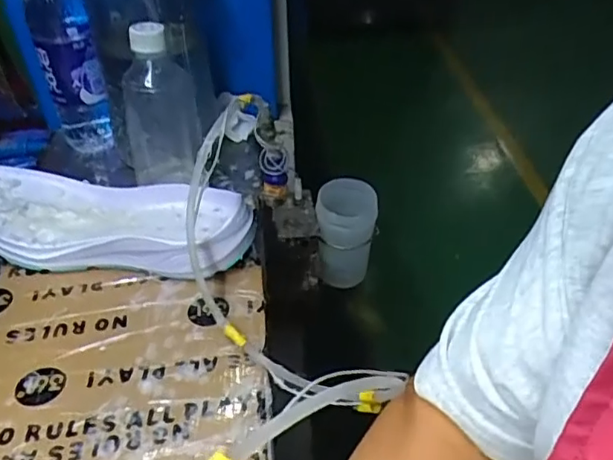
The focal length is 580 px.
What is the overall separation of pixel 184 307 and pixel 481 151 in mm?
2071

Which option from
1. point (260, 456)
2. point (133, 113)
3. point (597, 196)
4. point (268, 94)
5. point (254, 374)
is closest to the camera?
point (597, 196)

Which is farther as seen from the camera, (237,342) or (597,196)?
(237,342)

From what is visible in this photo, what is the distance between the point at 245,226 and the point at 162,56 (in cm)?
16.7

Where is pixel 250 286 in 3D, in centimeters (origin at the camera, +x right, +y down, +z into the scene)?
(-4.9, 5.1, 51.6)

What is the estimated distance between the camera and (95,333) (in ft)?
1.577

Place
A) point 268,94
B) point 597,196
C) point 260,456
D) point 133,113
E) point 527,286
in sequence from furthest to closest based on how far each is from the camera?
1. point 268,94
2. point 133,113
3. point 260,456
4. point 527,286
5. point 597,196

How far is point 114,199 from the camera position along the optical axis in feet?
1.878

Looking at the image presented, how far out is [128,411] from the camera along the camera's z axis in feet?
1.387

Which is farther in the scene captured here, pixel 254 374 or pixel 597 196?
pixel 254 374

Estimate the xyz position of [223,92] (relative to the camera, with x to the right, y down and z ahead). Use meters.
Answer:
(-0.104, -0.173, 0.738)

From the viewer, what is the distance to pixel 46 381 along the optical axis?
0.444m

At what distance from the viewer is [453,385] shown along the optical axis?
29.1cm

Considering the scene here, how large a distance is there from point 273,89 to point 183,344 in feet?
1.312

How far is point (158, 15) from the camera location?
55.8cm

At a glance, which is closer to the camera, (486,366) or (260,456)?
(486,366)

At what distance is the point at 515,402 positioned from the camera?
248 mm

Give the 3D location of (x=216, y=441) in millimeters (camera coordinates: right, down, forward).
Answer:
(-62, 147, 404)

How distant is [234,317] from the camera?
1.606ft

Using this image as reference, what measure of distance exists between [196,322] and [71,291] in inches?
4.62

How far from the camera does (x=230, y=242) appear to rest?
20.09 inches

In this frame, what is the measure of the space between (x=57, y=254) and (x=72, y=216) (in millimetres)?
54

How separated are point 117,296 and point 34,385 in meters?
0.098
